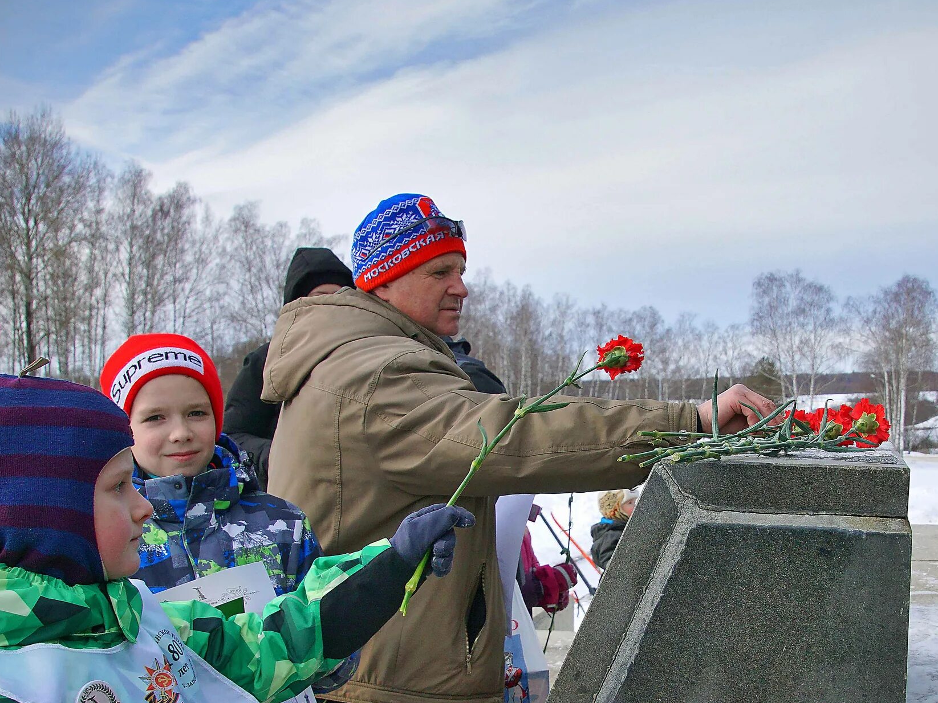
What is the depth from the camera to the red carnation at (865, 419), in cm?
247.7
